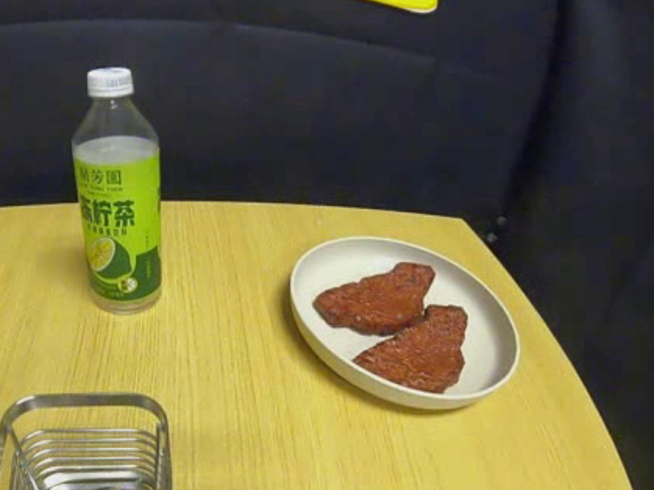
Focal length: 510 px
Operator: Distance of the spot at (117,103) from the lens? Reply in plain English.
Robot: In camera coordinates, the spot at (117,103) has a depth of 12.1 in.
Operator: Determine whether the spot at (113,309) is positioned at a distance of less than 20 in from the camera.
Robot: yep
Operator: What's the depth of the spot at (214,261) in this frame? Reply in plain English.
Robot: From the viewpoint of this photo, the spot at (214,261) is 18.4 in away.
Operator: At what distance from the camera does the spot at (47,255) appear? Reply in plain English.
Robot: The camera sees the spot at (47,255) at a depth of 17.1 in.
Operator: Say which is nearer to the lens: the spot at (225,415) or the spot at (234,31). Reply in plain English.
Robot: Measured from the camera, the closer of the spot at (225,415) and the spot at (234,31) is the spot at (225,415).
Operator: Any idea how far the spot at (234,31) is from the spot at (214,261)? Reply in plain English.
Robot: The spot at (234,31) and the spot at (214,261) sit about 12.6 in from each other.
Operator: Give the depth of the spot at (492,197) relative to the camera. Reply in plain English.
Robot: The spot at (492,197) has a depth from the camera of 33.2 in.
